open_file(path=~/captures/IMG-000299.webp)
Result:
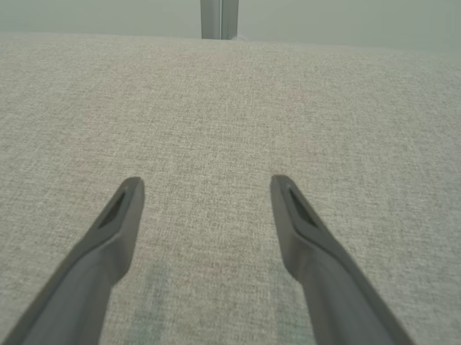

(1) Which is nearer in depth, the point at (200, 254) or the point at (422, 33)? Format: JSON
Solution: {"value": "point at (200, 254)"}
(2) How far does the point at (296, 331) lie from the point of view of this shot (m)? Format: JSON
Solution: {"value_m": 0.119}
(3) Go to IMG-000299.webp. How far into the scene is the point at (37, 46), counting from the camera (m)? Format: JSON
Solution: {"value_m": 0.291}
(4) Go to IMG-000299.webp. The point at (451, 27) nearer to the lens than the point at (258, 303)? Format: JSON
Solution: {"value": false}
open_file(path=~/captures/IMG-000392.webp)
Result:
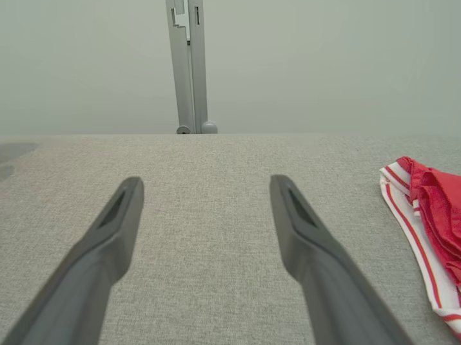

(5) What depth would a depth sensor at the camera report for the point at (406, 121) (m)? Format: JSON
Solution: {"value_m": 0.786}
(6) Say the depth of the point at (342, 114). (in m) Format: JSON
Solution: {"value_m": 0.777}
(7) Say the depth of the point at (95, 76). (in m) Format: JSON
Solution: {"value_m": 0.713}
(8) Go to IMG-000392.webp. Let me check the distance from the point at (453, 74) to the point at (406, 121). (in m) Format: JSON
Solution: {"value_m": 0.133}
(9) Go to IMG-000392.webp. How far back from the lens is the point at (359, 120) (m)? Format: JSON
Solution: {"value_m": 0.786}
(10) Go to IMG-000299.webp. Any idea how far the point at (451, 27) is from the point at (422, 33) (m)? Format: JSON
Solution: {"value_m": 0.047}
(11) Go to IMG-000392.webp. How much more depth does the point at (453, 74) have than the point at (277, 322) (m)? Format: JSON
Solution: {"value_m": 0.514}
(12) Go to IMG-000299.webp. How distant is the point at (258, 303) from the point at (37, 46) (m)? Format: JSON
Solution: {"value_m": 0.316}
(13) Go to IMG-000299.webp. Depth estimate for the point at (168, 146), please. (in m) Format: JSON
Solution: {"value_m": 0.183}
